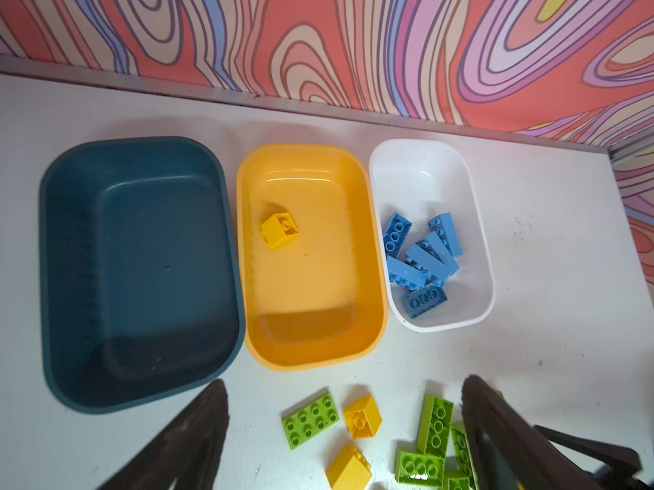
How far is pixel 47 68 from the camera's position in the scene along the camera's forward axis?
0.378m

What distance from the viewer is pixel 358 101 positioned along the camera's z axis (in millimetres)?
460

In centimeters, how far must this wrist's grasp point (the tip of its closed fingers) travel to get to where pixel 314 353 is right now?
23.9

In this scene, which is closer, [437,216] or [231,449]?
[231,449]

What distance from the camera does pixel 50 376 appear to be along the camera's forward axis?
0.247 metres

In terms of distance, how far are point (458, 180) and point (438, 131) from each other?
0.142 meters

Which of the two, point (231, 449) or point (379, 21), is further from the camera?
point (379, 21)

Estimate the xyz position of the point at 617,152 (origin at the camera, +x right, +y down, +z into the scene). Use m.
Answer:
(0.687, -0.206, 0.607)

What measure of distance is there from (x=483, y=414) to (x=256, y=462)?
1.081 ft

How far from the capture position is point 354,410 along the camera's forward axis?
1.108 feet

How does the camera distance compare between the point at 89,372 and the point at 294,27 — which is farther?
the point at 294,27

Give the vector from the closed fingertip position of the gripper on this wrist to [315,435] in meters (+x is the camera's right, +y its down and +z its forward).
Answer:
(-0.017, 0.162, 0.236)

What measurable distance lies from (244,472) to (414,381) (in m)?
0.231

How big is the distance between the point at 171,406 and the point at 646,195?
37.77 inches

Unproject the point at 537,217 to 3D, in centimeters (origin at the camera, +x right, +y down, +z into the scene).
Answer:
(39.7, -4.8, 49.4)

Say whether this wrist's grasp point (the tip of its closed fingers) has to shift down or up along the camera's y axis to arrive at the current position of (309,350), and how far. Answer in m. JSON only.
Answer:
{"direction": "down", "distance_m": 0.068}

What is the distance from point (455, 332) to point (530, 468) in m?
0.385

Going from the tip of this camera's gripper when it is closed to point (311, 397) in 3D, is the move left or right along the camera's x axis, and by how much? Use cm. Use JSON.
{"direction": "left", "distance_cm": 2.2}

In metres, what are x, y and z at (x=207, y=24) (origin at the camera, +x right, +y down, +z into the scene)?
(-0.146, -0.253, 0.340)

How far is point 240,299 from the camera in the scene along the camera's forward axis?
28.6 centimetres

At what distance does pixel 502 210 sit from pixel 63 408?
651mm

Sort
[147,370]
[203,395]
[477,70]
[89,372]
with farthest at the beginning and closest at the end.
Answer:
[477,70], [147,370], [89,372], [203,395]

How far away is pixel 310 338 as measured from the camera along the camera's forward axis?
35.7 cm

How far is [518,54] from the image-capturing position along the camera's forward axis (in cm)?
38.7

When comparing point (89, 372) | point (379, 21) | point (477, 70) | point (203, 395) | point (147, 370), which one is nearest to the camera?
point (203, 395)

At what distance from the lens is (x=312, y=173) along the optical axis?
0.392 m

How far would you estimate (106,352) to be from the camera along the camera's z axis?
12.13 inches
